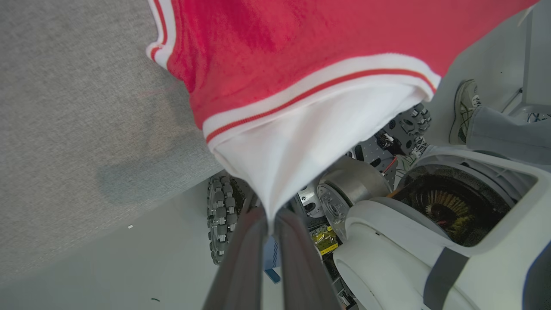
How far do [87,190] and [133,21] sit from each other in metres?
0.128

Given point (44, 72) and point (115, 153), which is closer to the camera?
point (44, 72)

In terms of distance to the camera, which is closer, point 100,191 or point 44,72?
point 44,72

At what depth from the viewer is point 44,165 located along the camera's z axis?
142 mm

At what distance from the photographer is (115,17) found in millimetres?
132

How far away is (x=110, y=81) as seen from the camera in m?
0.143

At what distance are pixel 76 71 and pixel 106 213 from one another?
10.9cm

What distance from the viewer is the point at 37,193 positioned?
0.145 metres

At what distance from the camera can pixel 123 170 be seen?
16.5 centimetres

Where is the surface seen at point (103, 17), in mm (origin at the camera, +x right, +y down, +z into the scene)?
(-109, -85, 129)

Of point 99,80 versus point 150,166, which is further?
point 150,166

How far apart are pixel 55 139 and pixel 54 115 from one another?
1.7cm

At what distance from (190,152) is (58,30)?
11.6cm

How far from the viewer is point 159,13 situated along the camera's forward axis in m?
0.139

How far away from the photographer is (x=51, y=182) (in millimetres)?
147

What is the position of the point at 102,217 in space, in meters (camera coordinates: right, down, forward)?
(-0.140, 0.054, 0.168)

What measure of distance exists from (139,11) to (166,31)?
0.020 metres

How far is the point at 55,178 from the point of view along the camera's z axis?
147 millimetres

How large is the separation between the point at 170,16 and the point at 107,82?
0.062 meters

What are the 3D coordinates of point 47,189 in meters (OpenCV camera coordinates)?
(-0.165, 0.028, 0.147)

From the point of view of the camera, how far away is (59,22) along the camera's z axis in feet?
0.397
